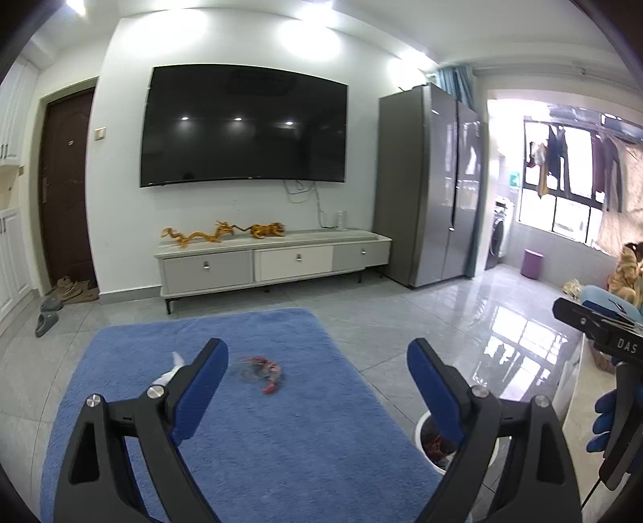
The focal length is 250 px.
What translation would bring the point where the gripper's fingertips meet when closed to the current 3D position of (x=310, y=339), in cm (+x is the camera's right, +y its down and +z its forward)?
(-1.7, 10.9, 38.0)

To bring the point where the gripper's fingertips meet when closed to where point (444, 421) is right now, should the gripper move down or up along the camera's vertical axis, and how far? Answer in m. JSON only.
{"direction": "down", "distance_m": 0.020}

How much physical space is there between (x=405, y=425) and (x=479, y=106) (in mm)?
2927

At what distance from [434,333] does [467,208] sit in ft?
4.562

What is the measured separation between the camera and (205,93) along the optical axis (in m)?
1.202

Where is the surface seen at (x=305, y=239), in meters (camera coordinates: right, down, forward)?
(-0.099, -0.229, 1.742)

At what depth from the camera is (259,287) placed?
1849 millimetres

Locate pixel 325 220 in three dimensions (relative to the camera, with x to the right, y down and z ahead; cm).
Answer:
(5.1, -42.5, 204.1)

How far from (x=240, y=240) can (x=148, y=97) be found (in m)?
1.241

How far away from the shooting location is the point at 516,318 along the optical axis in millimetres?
1506

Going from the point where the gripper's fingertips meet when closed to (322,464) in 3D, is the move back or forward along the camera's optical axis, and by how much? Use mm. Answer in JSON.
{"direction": "forward", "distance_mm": 118}

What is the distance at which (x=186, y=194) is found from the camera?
4.757 ft

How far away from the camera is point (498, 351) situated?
1.153 m

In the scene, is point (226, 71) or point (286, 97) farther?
point (286, 97)

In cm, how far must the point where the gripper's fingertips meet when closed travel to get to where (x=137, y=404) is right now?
9.6

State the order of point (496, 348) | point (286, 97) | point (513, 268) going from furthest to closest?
point (513, 268)
point (286, 97)
point (496, 348)

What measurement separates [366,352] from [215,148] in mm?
1554

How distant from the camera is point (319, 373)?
1.365ft

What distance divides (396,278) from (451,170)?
108.0 cm

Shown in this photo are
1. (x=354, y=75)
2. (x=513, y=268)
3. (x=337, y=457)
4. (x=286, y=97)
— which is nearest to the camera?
(x=337, y=457)

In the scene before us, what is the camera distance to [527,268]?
8.303ft

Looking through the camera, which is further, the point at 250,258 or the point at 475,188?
the point at 475,188

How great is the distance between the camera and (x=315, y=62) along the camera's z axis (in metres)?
1.534

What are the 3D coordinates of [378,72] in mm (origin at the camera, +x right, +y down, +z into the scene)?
(589, -1976, 1815)

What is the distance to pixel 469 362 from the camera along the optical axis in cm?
108.8

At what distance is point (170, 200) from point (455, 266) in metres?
2.511

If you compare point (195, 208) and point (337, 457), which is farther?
point (195, 208)
